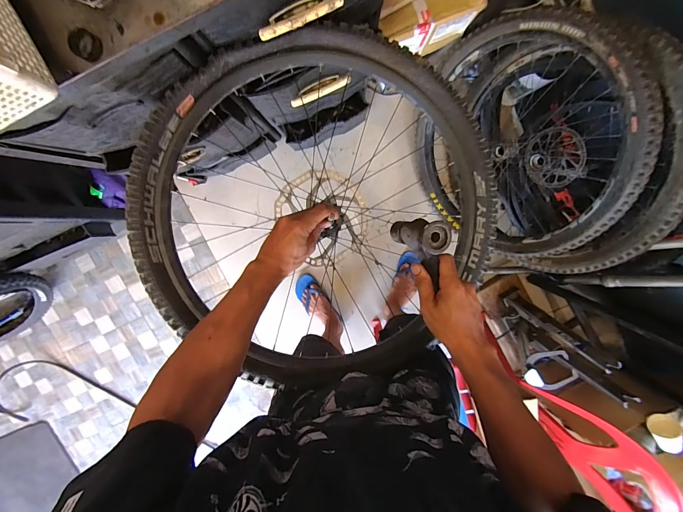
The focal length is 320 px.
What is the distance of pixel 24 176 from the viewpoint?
0.826m

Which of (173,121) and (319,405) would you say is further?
(173,121)

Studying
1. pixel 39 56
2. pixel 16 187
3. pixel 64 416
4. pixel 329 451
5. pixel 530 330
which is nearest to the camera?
pixel 329 451

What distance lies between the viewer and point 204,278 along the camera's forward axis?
130.3 centimetres

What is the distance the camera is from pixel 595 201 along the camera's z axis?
81.9 cm

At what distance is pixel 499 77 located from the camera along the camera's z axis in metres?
0.966

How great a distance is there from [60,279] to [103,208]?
46.9 centimetres

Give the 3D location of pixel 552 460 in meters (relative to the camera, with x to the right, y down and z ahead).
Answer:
(0.231, 0.224, 0.352)

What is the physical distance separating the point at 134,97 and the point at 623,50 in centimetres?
94.4

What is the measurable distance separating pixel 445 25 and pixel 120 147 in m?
0.816

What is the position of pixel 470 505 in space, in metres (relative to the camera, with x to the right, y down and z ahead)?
(0.097, 0.187, 0.241)

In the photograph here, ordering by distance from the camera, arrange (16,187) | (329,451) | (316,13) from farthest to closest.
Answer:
(16,187) > (316,13) > (329,451)

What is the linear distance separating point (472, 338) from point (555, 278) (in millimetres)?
899

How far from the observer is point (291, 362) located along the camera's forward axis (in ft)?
2.103

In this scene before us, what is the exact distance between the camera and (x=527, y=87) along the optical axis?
3.561ft

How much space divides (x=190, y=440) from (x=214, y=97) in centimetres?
52.4

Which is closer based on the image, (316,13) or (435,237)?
(435,237)

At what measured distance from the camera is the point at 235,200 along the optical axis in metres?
1.268

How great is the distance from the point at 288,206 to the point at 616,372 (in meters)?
1.302

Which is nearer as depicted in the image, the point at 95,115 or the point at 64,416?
the point at 95,115

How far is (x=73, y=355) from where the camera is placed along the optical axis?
140.6cm

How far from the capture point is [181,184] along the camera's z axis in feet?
4.007

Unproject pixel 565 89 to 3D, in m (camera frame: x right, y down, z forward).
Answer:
(0.594, -0.440, 0.851)
